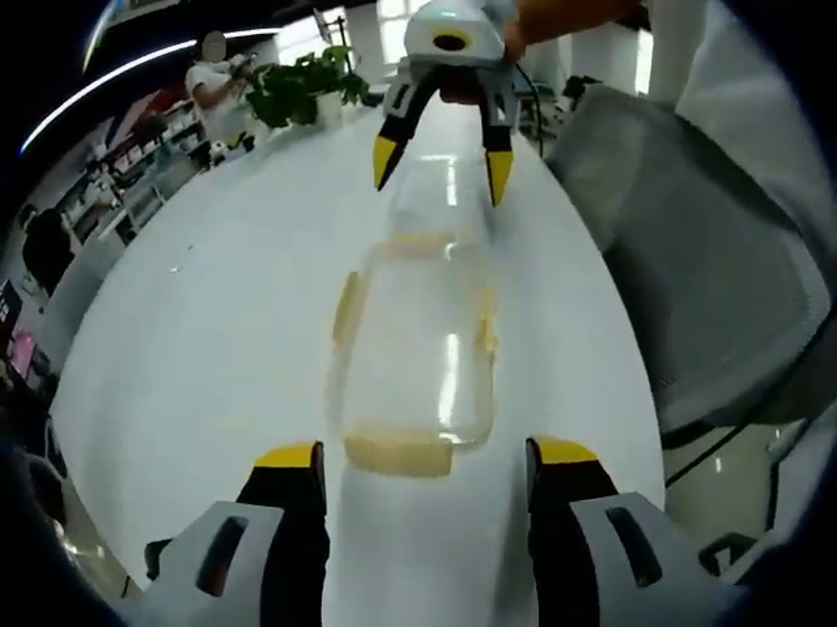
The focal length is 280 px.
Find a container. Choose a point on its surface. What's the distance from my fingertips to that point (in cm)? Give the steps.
Where the fingertips would meet: at (419, 422), depth ≈ 12.4 cm
Container: at (413, 338), depth ≈ 20.2 cm
Ahead = object depth - fingertip depth = 20.2 - 12.4 = 7.8 cm
Right of the fingertips ≈ -0.6 cm
Down from the fingertips ≈ -3.3 cm
Straight-line distance = √(ahead² + right² + down²) = √(7.8² + (-0.6)² + (-3.3)²) = 8.5 cm
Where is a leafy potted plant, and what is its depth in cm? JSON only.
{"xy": [304, 92], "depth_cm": 51.4}
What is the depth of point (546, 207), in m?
0.29
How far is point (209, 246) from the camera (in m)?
0.33
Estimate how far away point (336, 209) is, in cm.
32.3
